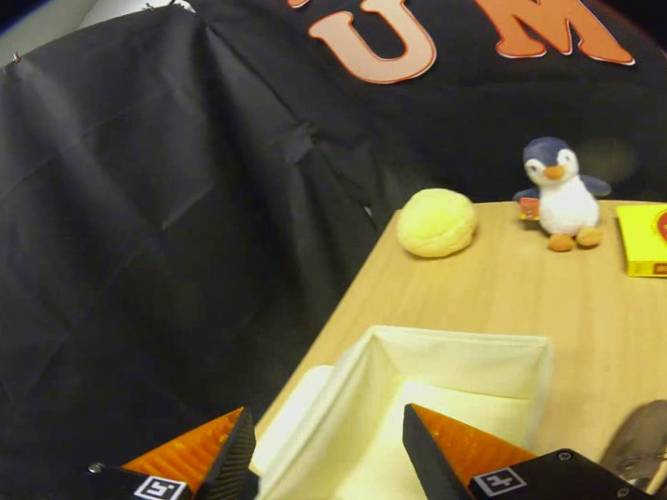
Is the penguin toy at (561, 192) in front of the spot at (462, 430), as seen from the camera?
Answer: Nope
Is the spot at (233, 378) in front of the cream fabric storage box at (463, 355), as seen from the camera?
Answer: Nope
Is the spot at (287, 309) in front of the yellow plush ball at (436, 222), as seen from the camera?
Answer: Nope
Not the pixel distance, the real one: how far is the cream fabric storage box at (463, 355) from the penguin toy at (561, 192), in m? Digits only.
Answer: 0.403
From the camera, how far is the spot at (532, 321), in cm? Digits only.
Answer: 39.1
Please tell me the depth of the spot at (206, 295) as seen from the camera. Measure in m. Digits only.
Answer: 0.791
